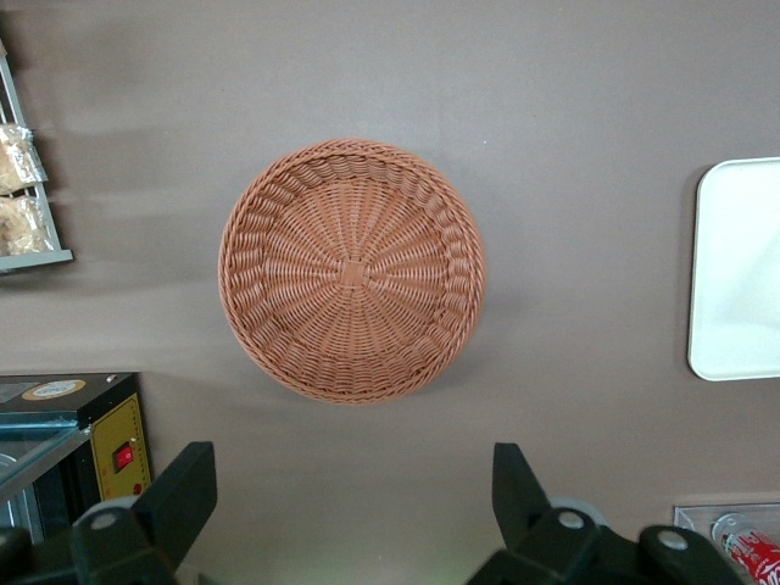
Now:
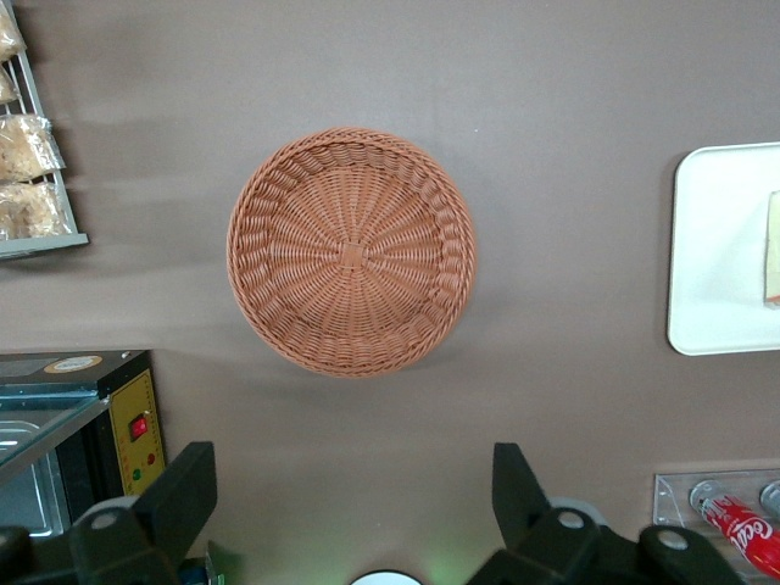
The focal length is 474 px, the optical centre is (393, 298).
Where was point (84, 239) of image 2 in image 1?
[68, 256]
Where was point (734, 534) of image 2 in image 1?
[763, 576]
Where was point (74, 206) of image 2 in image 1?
[58, 221]
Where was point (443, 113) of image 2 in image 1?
[449, 124]
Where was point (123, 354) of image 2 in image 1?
[109, 377]
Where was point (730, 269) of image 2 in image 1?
[756, 290]
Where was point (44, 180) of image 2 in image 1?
[25, 194]
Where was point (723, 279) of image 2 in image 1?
[748, 300]
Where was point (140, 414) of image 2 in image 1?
[126, 443]
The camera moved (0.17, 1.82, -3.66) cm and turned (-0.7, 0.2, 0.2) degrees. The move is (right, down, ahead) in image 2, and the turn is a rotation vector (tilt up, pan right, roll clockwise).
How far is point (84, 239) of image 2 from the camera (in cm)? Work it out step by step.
Same point in image 1: (68, 256)
Lens distortion: small
Corrected for the turn = (68, 256) rotated by (0.7, -0.2, -0.2) degrees = (65, 251)
Parallax in x = 65 - 84 = -19 px
Pixels from centre = 65 - 393 = -328 px
Depth = (focal length * move right - pixels from centre * move ahead) / parallax = (474 * 0.17 - (-328) * (-3.66)) / (-19) = (80.58 - 1200.48) / (-19) = -1119.9 / (-19) = 58.9 cm
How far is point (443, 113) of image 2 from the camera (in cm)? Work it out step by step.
Same point in image 1: (449, 124)
Lens distortion: small
Corrected for the turn = (449, 124) rotated by (0.7, -0.2, -0.2) degrees = (447, 117)
Parallax in x = 447 - 443 = 4 px, too small to triangulate
Estimated depth ~ 56.9 cm
